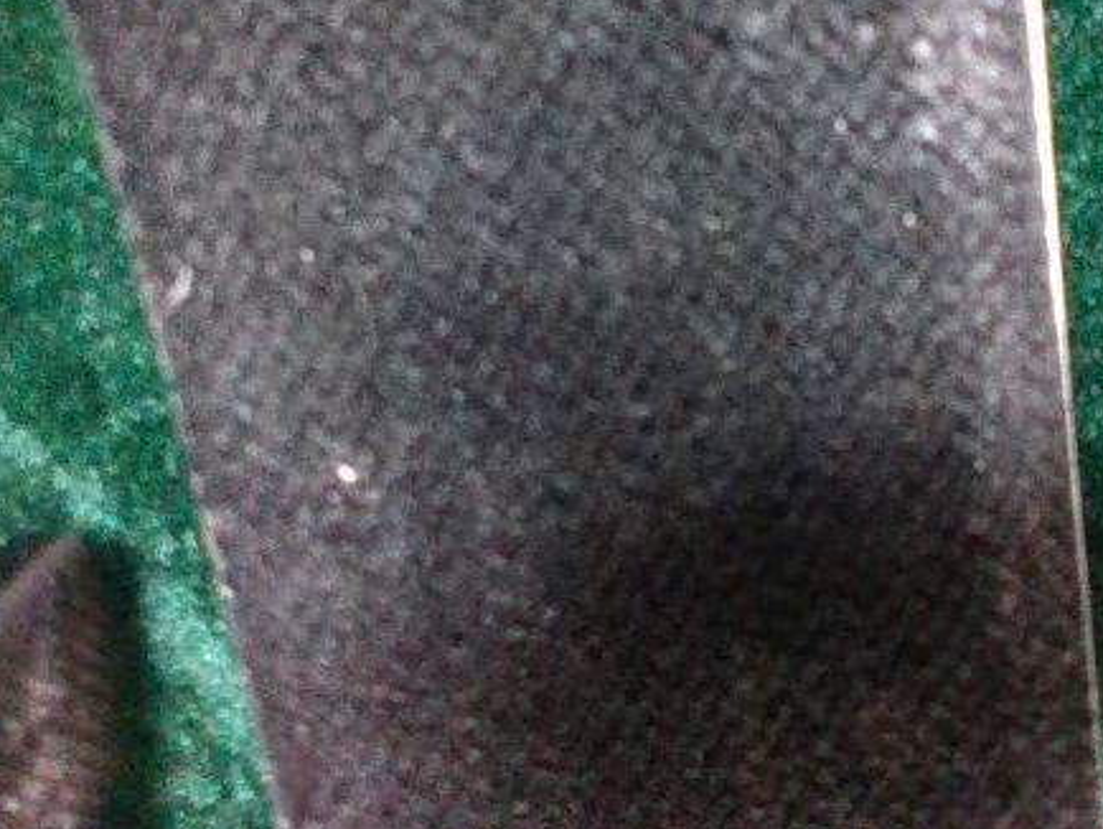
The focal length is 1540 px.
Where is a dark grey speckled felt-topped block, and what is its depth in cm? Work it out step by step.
Location: (598, 260)
Edge pixels: (142, 289), (1059, 219)
Span in the image = sqrt((1059 - 142)^2 + (289 - 219)^2) = 920 px
Actual span: about 5.3 cm
Depth = focal length * actual span / span in the image = 1540 * 5.3 / 920 = 8.9 cm
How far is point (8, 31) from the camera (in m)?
0.117
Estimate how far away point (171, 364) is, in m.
0.091
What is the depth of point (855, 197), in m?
0.088
